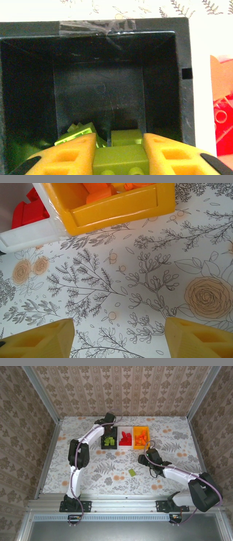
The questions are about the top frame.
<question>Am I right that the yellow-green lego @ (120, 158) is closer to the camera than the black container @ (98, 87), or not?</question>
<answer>yes</answer>
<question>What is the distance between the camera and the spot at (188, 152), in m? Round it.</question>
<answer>0.07 m</answer>
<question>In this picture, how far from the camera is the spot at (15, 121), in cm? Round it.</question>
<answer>9 cm</answer>
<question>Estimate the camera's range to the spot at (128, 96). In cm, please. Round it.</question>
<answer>16 cm</answer>
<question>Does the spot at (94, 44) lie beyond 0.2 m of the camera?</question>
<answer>no</answer>
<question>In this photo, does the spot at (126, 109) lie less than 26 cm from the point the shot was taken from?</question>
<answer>yes</answer>
